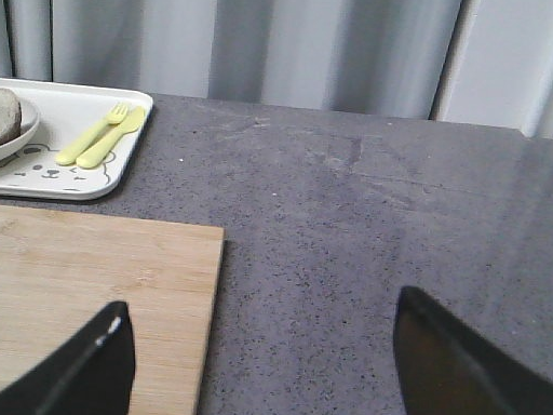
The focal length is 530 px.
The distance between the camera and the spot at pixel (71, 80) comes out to 75.7 cm.
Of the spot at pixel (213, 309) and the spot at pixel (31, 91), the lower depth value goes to the spot at pixel (213, 309).
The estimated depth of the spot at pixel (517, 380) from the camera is 7.9 cm.
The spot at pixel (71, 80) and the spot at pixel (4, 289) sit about 46.8 cm from each other.
